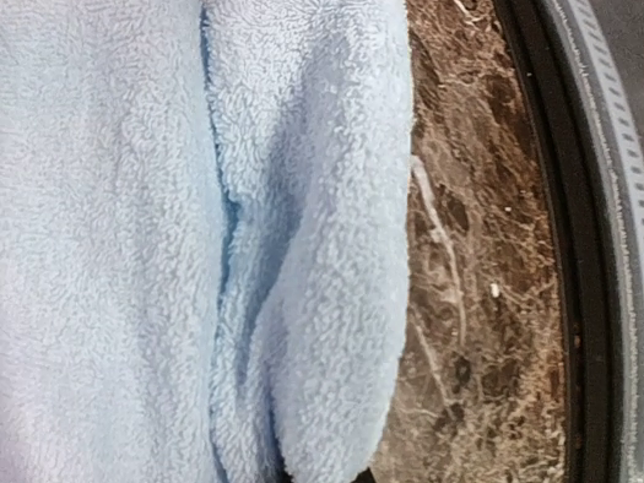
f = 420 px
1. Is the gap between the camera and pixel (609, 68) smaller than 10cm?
No.
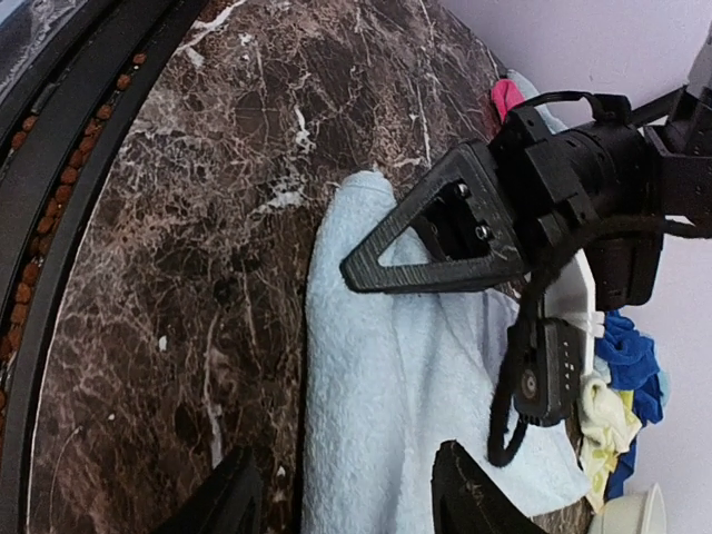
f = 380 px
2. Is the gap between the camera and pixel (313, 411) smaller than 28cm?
Yes.
